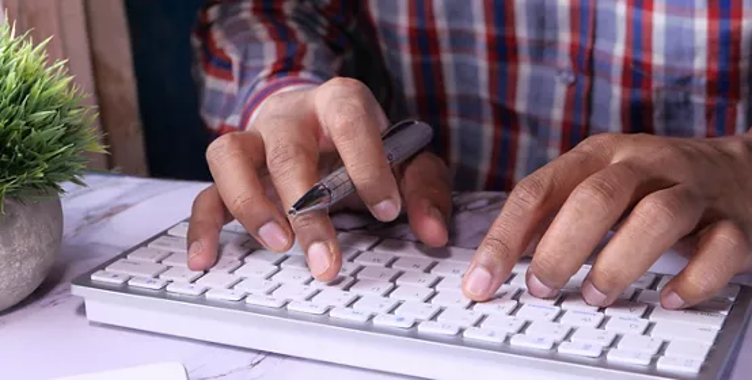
depth reading for the keyboard key at [688, 316] (centimetres): 72.3
the surface at [694, 204] observed depth (centimetres): 77.4
shallower of the surface at [253, 156] and the surface at [455, 297]: surface at [455, 297]
camera-to-surface at [63, 310] distance (centimetres): 80.2
the keyboard key at [688, 316] to the surface at [253, 156] straight line (centimetres): 29.3
